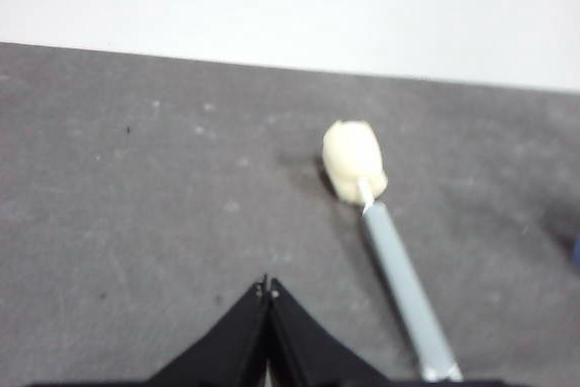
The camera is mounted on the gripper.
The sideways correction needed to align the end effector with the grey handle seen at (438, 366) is 10.1 cm to the right.
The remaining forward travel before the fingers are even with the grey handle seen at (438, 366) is 10.5 cm.
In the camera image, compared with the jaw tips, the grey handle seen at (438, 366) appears lower.
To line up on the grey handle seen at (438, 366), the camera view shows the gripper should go down.
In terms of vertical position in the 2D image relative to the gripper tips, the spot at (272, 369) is further down.
